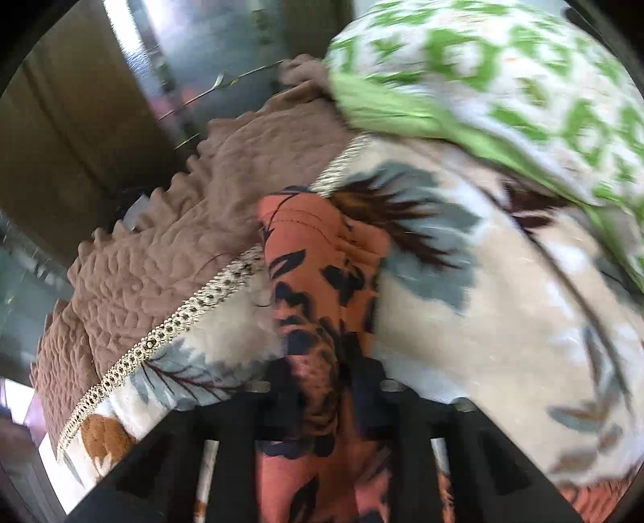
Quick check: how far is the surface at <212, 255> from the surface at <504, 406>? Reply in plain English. The actual distance between the surface at <212, 255> and the surface at <504, 406> is close to 0.192 meters.
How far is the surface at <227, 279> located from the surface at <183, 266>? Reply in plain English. Measured in 3D, the distance from the surface at <227, 279> to the surface at <183, 266> is 0.034 meters.
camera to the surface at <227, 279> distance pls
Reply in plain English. The camera sees the surface at <227, 279> at a depth of 0.136 meters.
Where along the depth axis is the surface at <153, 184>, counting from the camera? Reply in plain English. Relative to the camera, the surface at <153, 184> sits at a depth of 0.440 meters.
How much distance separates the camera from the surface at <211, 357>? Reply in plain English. The image puts the surface at <211, 357> at a depth of 0.119 meters.
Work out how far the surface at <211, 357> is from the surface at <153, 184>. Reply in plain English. The 3D distance between the surface at <211, 357> and the surface at <153, 184> comes to 0.519 meters.
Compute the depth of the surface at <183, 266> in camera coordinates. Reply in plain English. The depth of the surface at <183, 266> is 0.139 meters.
